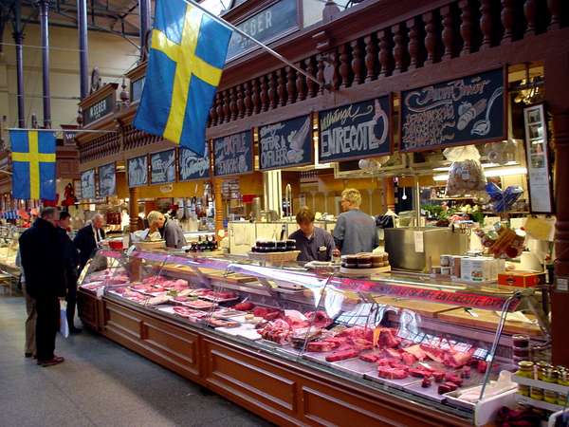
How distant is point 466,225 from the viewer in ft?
20.9

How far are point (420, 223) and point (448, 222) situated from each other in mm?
1985

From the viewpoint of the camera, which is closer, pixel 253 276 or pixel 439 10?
pixel 439 10

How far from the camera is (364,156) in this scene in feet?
15.8

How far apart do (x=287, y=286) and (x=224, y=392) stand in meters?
1.10

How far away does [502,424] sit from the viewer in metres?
2.77

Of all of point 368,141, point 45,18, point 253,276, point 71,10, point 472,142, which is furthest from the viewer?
point 71,10

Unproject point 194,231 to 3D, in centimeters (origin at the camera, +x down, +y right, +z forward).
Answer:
(41, -210, 1296)

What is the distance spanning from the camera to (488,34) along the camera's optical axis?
369 cm

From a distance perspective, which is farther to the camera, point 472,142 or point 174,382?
point 174,382

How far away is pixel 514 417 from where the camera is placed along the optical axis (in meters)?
2.74

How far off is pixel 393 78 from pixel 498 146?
1514 millimetres

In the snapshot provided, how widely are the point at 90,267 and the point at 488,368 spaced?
7305 mm

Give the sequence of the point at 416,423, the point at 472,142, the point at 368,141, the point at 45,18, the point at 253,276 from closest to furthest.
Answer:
the point at 416,423 < the point at 472,142 < the point at 368,141 < the point at 253,276 < the point at 45,18

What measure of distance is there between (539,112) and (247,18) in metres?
4.19

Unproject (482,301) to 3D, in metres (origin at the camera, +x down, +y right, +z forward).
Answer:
(0.51, 1.16, 3.24)

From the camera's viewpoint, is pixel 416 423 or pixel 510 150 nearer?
pixel 416 423

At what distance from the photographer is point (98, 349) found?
23.8 ft

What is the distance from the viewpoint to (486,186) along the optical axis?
5180 mm

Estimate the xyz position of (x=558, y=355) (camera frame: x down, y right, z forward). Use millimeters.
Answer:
(781, 1508, 3053)

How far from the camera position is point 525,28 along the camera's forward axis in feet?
11.5

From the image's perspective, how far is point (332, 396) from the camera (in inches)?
145

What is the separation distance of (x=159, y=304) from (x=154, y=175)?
10.2 feet
